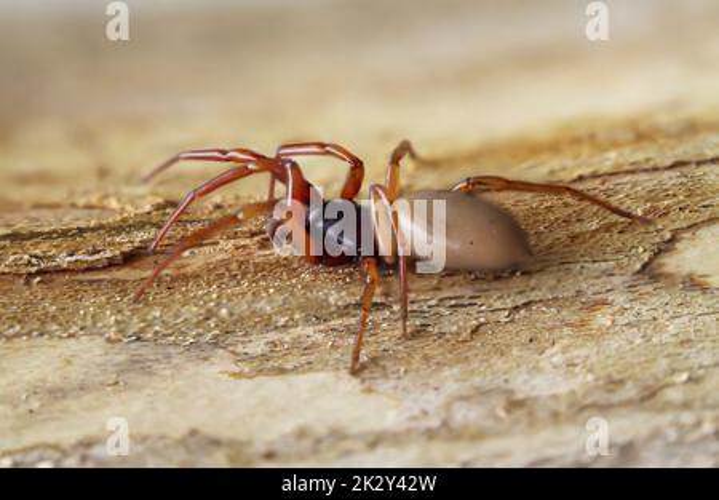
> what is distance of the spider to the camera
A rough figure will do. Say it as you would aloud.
Ninety millimetres
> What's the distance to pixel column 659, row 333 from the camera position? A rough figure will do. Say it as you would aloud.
Eighty-one millimetres
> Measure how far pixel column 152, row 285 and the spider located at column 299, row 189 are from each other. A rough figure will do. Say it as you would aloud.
Ten millimetres
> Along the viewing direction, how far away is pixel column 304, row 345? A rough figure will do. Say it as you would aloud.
Eighty-three millimetres
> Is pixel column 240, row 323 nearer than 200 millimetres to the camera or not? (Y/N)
Y
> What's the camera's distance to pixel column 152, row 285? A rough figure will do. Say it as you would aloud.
Eighty-seven millimetres
